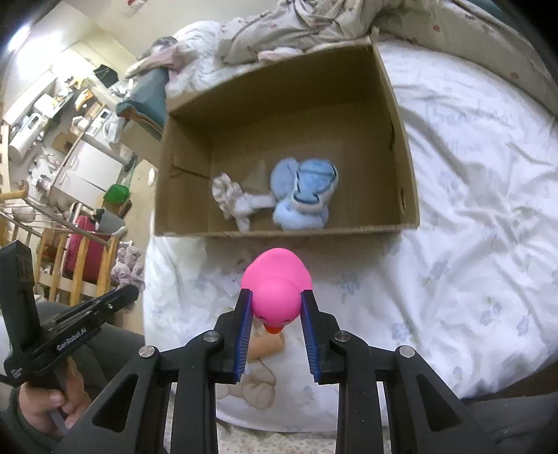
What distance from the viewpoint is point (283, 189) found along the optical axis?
240 mm

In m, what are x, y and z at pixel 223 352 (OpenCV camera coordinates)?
(-0.020, 0.041, 0.071)

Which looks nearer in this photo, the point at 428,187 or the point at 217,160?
the point at 428,187

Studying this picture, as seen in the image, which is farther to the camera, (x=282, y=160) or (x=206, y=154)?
(x=206, y=154)

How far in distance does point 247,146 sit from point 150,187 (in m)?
1.63

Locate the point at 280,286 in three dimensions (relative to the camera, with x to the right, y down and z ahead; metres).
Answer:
(0.002, 0.024, 0.114)

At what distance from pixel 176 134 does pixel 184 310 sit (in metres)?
0.26

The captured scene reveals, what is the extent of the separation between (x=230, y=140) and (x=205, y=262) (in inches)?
7.71

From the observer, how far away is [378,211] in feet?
0.72

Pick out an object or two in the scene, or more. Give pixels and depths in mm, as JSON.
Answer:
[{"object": "beige scrunchie", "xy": [228, 196], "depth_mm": 256}, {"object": "pink rubber duck", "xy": [277, 283], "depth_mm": 115}, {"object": "blue soft toy", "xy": [303, 196], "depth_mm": 197}]

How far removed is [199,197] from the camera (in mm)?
313

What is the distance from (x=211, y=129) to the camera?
0.30 m

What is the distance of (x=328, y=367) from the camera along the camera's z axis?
0.205 feet

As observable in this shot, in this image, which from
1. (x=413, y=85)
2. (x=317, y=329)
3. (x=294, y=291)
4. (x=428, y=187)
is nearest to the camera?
(x=317, y=329)

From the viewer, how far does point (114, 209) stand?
5.480 ft

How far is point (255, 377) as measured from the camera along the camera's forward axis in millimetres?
212

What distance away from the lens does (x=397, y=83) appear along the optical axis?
25.9 cm

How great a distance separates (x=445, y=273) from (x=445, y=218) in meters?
0.06
